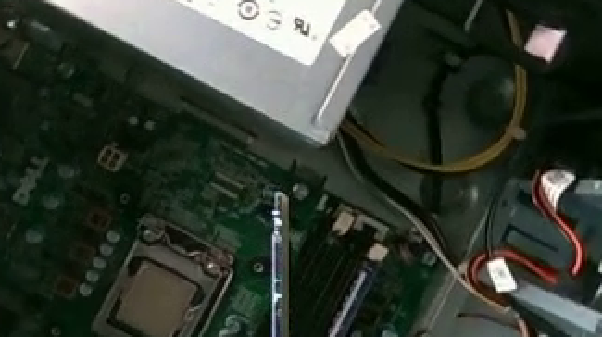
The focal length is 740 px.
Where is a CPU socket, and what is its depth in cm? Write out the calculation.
Position in the image: (171, 282)
Edges: (117, 276), (208, 318)
Size in pixels = √((208 - 117)² + (318 - 276)²) = 100 px
True size ≈ 4.9 cm
Depth = focal length · true size / size in pixels = 740 · 4.9 / 100 = 36.3 cm
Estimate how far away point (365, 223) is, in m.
0.36
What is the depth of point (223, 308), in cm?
36.7
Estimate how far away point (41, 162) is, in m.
0.37
